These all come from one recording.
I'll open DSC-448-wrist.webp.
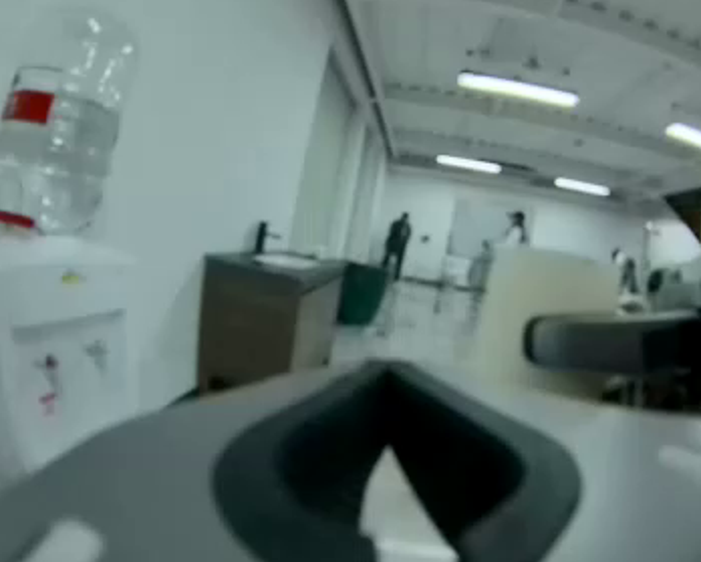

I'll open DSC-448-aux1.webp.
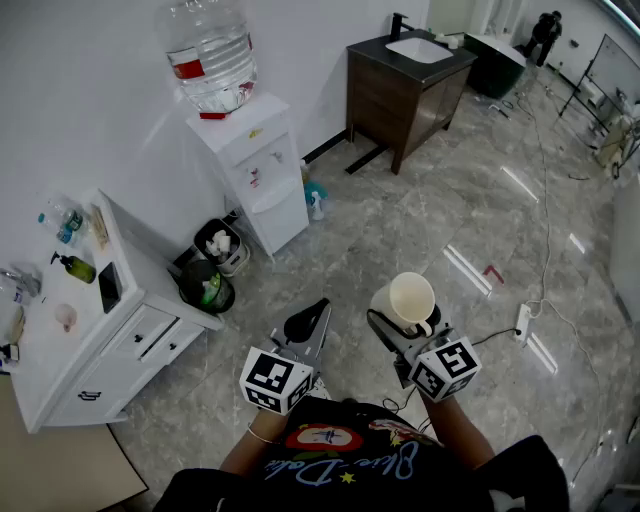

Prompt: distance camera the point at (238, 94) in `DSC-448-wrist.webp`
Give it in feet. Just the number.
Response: 3.8

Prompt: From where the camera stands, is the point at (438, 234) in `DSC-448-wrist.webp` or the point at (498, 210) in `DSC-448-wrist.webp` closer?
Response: point at (498, 210) in `DSC-448-wrist.webp`

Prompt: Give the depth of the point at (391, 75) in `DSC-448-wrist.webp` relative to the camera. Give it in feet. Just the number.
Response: 9.6

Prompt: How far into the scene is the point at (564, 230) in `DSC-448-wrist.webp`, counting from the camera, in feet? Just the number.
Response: 12.2

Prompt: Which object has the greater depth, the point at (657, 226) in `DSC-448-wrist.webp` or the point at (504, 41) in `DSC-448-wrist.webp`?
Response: point at (657, 226) in `DSC-448-wrist.webp`

